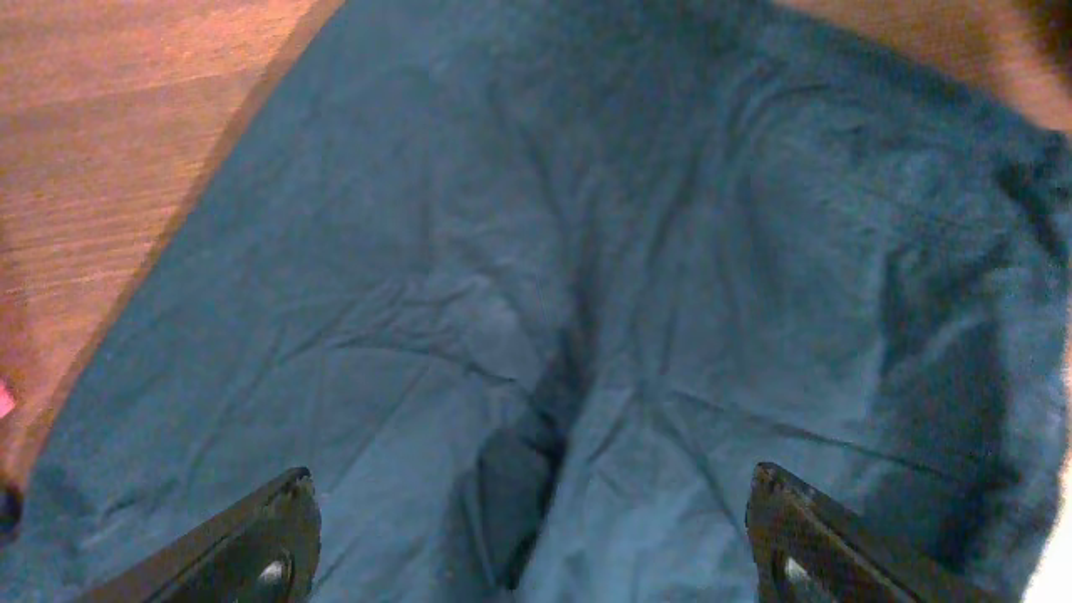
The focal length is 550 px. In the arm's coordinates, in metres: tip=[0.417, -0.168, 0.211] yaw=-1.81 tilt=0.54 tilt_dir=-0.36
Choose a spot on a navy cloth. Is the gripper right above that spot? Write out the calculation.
Navy cloth: at (612, 248)
Spot straight below the gripper: (506, 391)
Offset right in the image ~ 0.062 m
Offset up in the image ~ 0.085 m
Image right, in the arm's axes = (cos(yaw), sin(yaw)) = (cos(-1.81), sin(-1.81)) = (-0.237, -0.972)
Image up, in the arm's axes = (-sin(yaw), cos(yaw)) = (0.972, -0.237)
Move = offset right * image right + offset up * image up = 0.062 * (-0.237, -0.972) + 0.085 * (0.972, -0.237) = (0.068, -0.080) m
Target = tip + move = (0.417, -0.168) + (0.068, -0.080) = (0.485, -0.248) m
Distance to move = sqrt(0.068**2 + (-0.080)**2) = 0.105 m
Lined up (within 0.02 m)? 0.105 >= 0.02, so no
